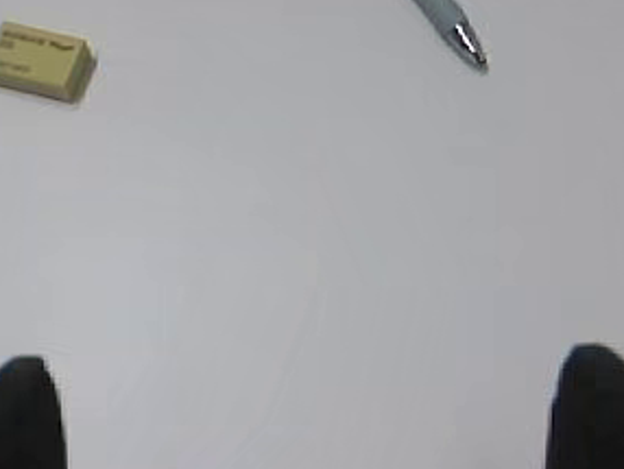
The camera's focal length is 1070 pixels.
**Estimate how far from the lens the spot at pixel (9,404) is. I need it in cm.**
10.4 cm

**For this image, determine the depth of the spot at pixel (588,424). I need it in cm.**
10.6 cm

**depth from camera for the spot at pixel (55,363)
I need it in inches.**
13.7 in

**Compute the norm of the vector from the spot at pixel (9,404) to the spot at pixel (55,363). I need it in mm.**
251 mm

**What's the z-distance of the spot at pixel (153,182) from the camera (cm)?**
37.2 cm

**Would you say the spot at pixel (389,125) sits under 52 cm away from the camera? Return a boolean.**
True

